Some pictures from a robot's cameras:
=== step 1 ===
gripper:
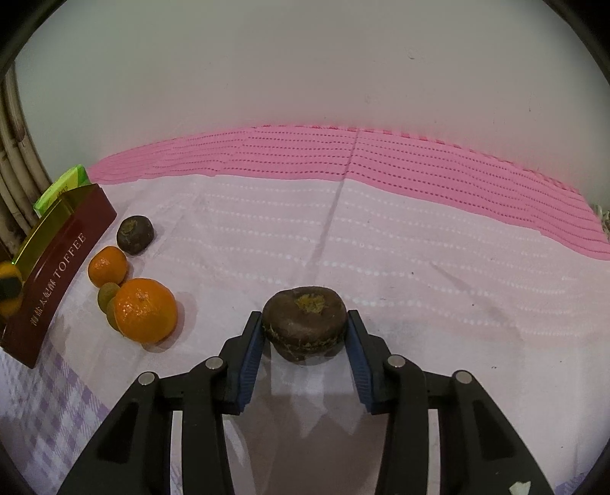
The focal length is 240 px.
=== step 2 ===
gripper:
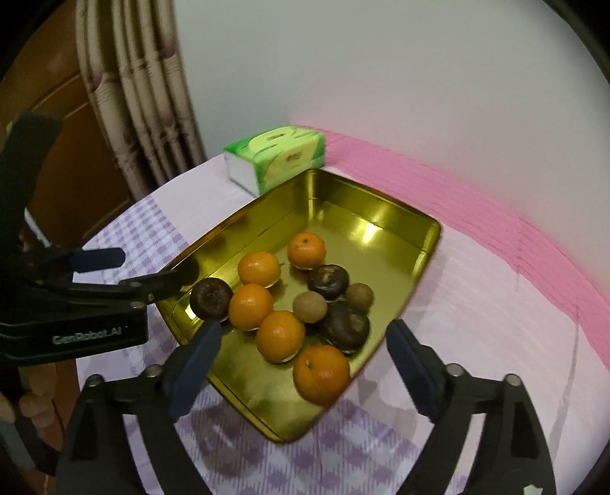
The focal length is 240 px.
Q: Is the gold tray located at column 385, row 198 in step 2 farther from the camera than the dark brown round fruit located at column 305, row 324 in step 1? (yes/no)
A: Yes.
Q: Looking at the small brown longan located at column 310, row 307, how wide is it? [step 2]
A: 2.5 cm.
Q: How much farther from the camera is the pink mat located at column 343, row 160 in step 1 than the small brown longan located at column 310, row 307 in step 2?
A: 7.1 cm.
